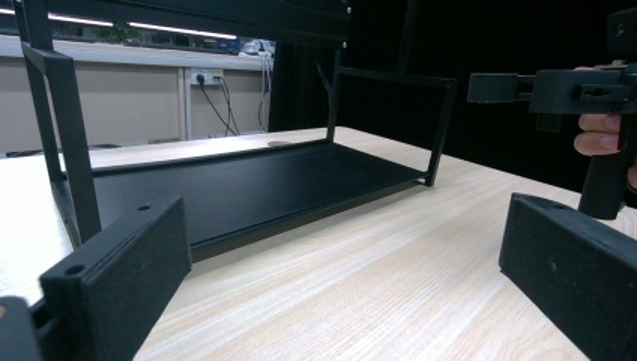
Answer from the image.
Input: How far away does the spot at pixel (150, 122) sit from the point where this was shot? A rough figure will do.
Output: ~1.57 m
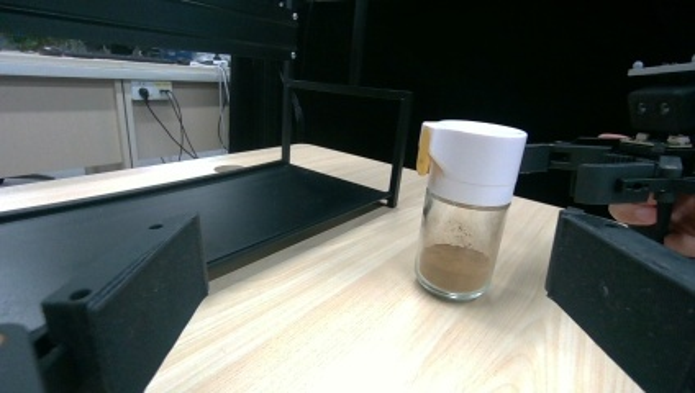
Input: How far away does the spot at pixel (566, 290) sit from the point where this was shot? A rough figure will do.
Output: ~0.09 m
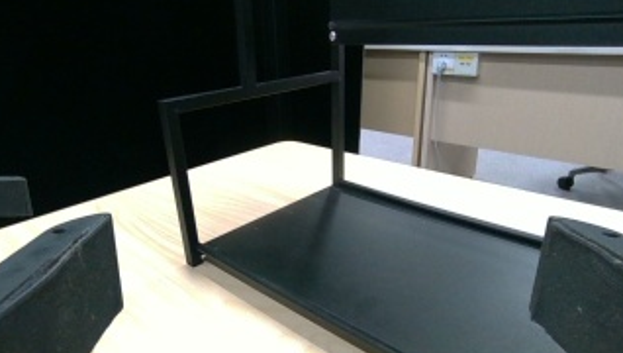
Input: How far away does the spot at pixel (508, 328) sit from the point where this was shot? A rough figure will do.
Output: ~0.27 m
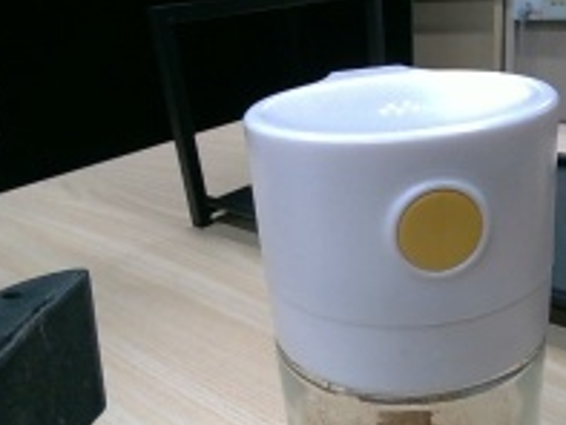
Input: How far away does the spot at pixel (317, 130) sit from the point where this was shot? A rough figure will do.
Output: ~0.12 m
